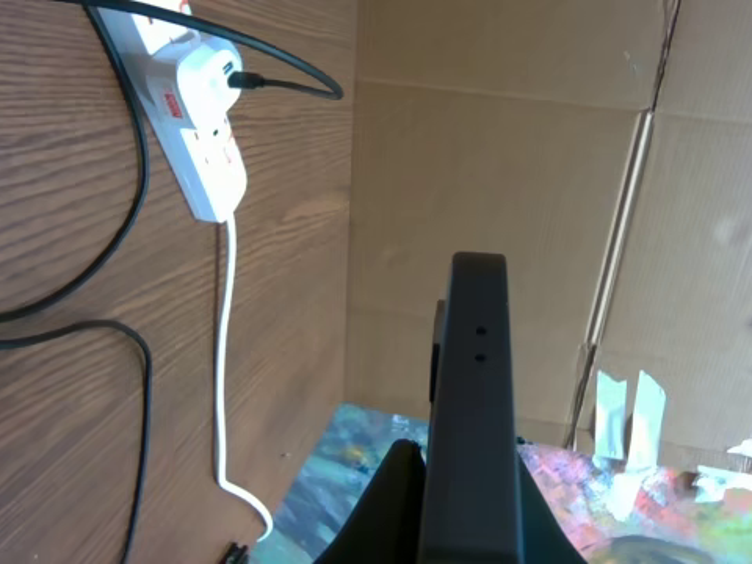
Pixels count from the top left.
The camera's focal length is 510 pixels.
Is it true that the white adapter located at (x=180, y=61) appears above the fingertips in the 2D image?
yes

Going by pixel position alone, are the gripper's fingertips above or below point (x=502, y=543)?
above

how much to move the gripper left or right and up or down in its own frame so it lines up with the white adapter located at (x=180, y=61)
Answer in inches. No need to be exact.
6 inches left and 2 inches up

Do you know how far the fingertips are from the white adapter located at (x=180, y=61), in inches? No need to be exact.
13 inches

